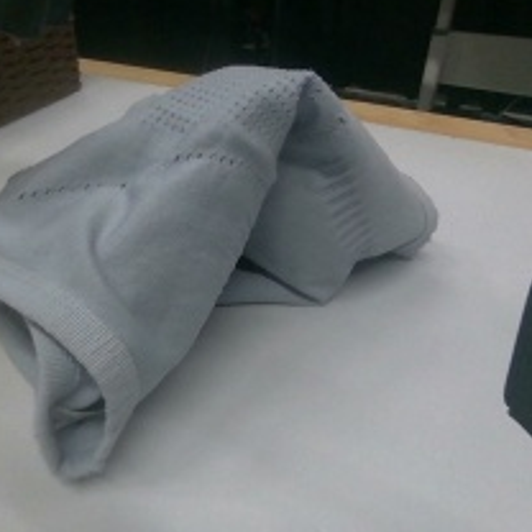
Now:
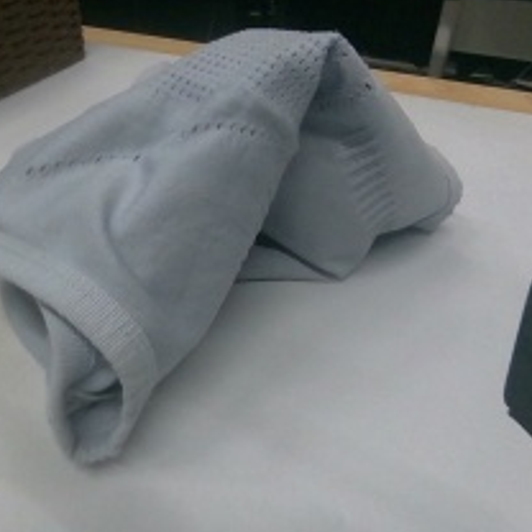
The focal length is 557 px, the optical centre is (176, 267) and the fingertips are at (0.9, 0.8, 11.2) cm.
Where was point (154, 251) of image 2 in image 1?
[137, 273]
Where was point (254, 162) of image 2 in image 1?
[233, 190]
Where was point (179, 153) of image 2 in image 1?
[162, 181]
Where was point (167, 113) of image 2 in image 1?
[152, 144]
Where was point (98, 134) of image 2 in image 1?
[87, 162]
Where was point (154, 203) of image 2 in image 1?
[138, 227]
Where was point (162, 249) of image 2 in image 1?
[144, 271]
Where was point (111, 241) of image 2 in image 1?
[96, 263]
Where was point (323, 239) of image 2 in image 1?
[303, 264]
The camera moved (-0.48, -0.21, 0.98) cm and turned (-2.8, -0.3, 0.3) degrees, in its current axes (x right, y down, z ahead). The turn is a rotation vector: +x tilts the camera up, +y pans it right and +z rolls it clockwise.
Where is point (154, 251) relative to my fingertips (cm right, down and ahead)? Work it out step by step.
In image 1: (137, 273)
Lens distortion: small
Without the rotation = (137, 273) rotated by (2.8, 0.3, -0.3) degrees = (140, 246)
Shift in x = 140 - 154 = -14 px
Pixels from centre = 140 - 176 = -36 px
Depth = (focal length * move right - pixels from centre * move ahead) / shift = (557 * (-0.48) - (-36) * 0.98) / (-14) = (-267.36 - (-35.28)) / (-14) = -232.08 / (-14) = 16.6 cm
Right of the camera = (x - centre x) * depth / focal length = (154 - 176) * 16.6 / 557 = -0.7 cm
Down from the camera = (y - centre y) * depth / focal length = (251 - 267) * 16.6 / 557 = -0.5 cm
Offset = (right, down, depth) - fingertips = (-0.7, -0.5, 16.6) - (0.9, 0.8, 11.2) = (-1.6, -1.3, 5.4) cm
Between the fingers? no
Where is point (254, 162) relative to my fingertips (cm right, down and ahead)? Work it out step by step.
In image 1: (233, 190)
Lens distortion: small
Without the rotation = (233, 190) rotated by (2.8, 0.3, -0.3) degrees = (236, 162)
Shift in x = 236 - 254 = -18 px
Pixels from centre = 236 - 176 = 60 px
Depth = (focal length * move right - pixels from centre * move ahead) / shift = (557 * (-0.48) - 60 * 0.98) / (-18) = (-267.36 - 58.8) / (-18) = -326.16 / (-18) = 18.1 cm
Right of the camera = (x - centre x) * depth / focal length = (254 - 176) * 18.1 / 557 = 2.5 cm
Down from the camera = (y - centre y) * depth / focal length = (162 - 267) * 18.1 / 557 = -3.4 cm
Offset = (right, down, depth) - fingertips = (2.5, -3.4, 18.1) - (0.9, 0.8, 11.2) = (1.6, -4.2, 6.9) cm
Between the fingers? no
